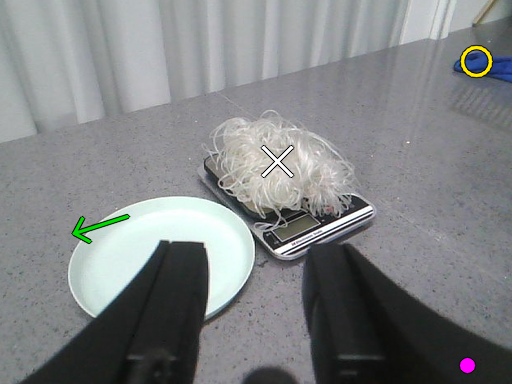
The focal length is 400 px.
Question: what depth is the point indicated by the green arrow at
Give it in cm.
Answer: From the lens, the point indicated by the green arrow is about 46.6 cm away.

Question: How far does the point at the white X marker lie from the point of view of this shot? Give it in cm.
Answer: The point at the white X marker sits 43.0 cm from the camera.

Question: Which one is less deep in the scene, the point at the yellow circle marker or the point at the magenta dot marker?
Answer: Of the point at the yellow circle marker and the point at the magenta dot marker, the lower depth value goes to the point at the magenta dot marker.

